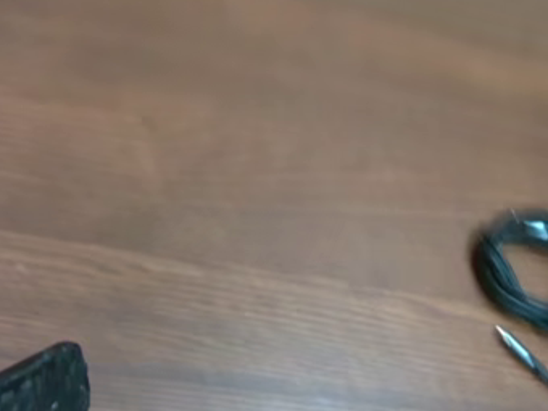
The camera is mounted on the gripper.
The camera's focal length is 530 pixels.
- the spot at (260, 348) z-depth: 32 centimeters
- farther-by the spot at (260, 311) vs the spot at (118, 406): 5 centimeters
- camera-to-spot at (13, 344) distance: 31 centimeters
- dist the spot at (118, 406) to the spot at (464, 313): 23 centimeters
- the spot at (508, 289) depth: 36 centimeters
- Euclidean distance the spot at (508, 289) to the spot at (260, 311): 18 centimeters
